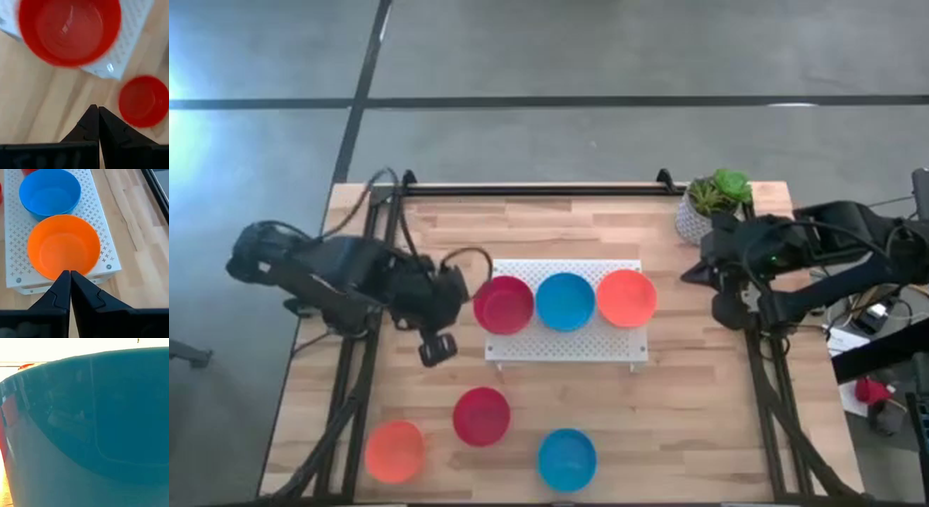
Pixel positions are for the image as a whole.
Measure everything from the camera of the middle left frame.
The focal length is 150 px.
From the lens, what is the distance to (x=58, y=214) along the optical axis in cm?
25.3

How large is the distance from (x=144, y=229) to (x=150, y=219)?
0.05 m

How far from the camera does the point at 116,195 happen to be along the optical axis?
0.55 m

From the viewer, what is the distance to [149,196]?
0.56m

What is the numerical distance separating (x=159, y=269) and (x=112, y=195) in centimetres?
27.7

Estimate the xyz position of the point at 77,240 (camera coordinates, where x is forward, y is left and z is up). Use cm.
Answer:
(27.9, 1.3, 2.4)

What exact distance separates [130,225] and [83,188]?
21.2 centimetres

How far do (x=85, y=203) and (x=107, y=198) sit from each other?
0.21 m

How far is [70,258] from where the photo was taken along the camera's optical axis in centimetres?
27.2

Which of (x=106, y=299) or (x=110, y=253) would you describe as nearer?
(x=106, y=299)

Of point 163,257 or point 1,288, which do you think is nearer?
point 1,288

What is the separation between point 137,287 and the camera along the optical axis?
434 mm

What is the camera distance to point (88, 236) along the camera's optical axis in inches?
10.51

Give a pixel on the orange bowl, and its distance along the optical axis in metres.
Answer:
(63, 247), 0.274 metres

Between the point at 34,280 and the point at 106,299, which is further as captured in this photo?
the point at 34,280

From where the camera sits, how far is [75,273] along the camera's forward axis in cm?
9.9

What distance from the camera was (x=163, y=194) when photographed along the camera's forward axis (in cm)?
55.4

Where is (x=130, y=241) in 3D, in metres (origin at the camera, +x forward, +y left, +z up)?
(0.483, -0.133, 0.034)
